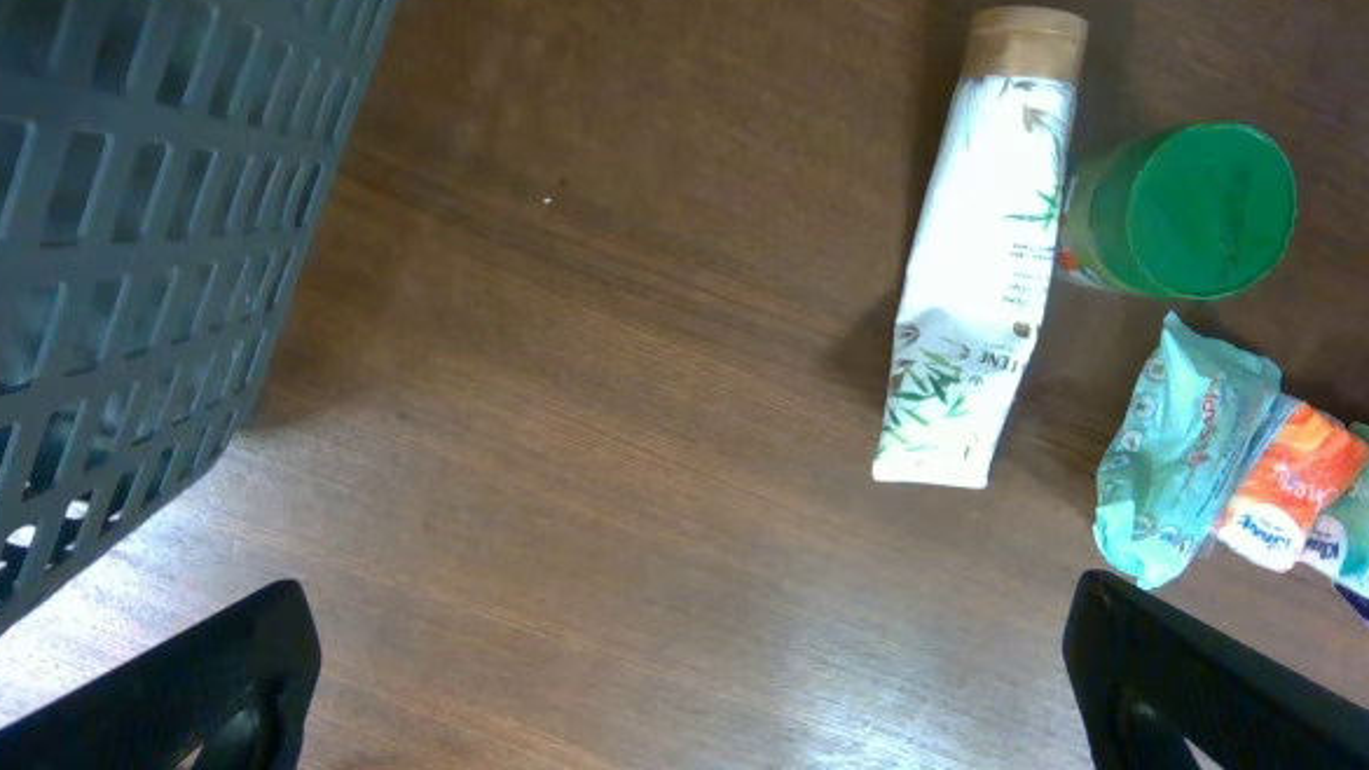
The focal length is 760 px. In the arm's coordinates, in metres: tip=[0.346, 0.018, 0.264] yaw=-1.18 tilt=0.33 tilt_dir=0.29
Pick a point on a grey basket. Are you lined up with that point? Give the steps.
Grey basket: at (162, 47)
Spot straight below the gripper: (674, 350)
Gap right in the picture ≈ -0.118 m
Gap up in the picture ≈ 0.091 m
Picture right, in the arm's axes = (cos(yaw), sin(yaw)) = (cos(-1.18), sin(-1.18)) = (0.381, -0.925)
Picture up, in the arm's axes = (-sin(yaw), cos(yaw)) = (0.925, 0.381)
Move = gap right × picture right + gap up × picture up = -0.118 × (0.381, -0.925) + 0.091 × (0.925, 0.381) = (0.039, 0.144) m
Goal = tip + move = (0.346, 0.018) + (0.039, 0.144) = (0.385, 0.162) m
Distance to move = √(0.039² + 0.144²) = 0.149 m
Lined up (within 0.02 m)? 0.149 ≥ 0.02, so no
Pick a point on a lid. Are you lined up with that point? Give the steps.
Lid: at (1213, 209)
Spot straight below the gripper: (674, 350)
Gap right in the picture ≈ 0.200 m
Gap up in the picture ≈ 0.066 m
Picture right, in the arm's axes = (cos(yaw), sin(yaw)) = (cos(-1.18), sin(-1.18)) = (0.381, -0.925)
Picture up, in the arm's axes = (-sin(yaw), cos(yaw)) = (0.925, 0.381)
Move = gap right × picture right + gap up × picture up = 0.200 × (0.381, -0.925) + 0.066 × (0.925, 0.381) = (0.137, -0.160) m
Goal = tip + move = (0.346, 0.018) + (0.137, -0.160) = (0.483, -0.142) m
Distance to move = √(0.137² + (-0.160)²) = 0.211 m
Lined up (within 0.02 m)? 0.211 ≥ 0.02, so no
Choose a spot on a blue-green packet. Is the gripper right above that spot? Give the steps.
Blue-green packet: at (1206, 385)
Spot straight below the gripper: (674, 350)
Gap right in the picture ≈ 0.237 m
Gap up in the picture ≈ -0.008 m
Picture right, in the arm's axes = (cos(yaw), sin(yaw)) = (cos(-1.18), sin(-1.18)) = (0.381, -0.925)
Picture up, in the arm's axes = (-sin(yaw), cos(yaw)) = (0.925, 0.381)
Move = gap right × picture right + gap up × picture up = 0.237 × (0.381, -0.925) + (-0.008) × (0.925, 0.381) = (0.083, -0.222) m
Goal = tip + move = (0.346, 0.018) + (0.083, -0.222) = (0.429, -0.204) m
Distance to move = √(0.083² + (-0.222)²) = 0.237 m
Lined up (within 0.02 m)? 0.237 ≥ 0.02, so no
